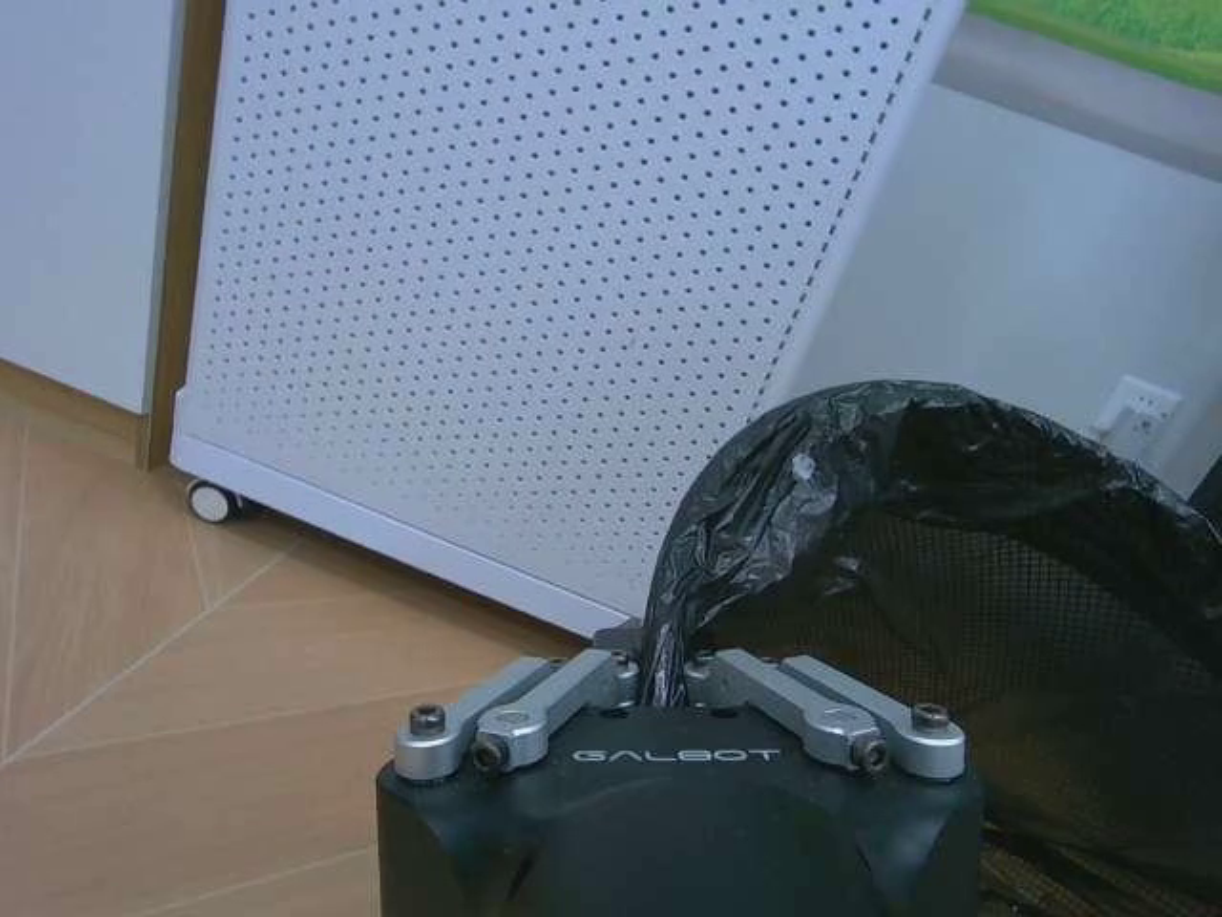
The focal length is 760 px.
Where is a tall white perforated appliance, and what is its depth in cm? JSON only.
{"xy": [527, 243], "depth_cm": 62.3}
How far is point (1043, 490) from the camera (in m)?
0.253
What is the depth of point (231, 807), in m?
0.531
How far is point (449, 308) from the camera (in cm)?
65.5
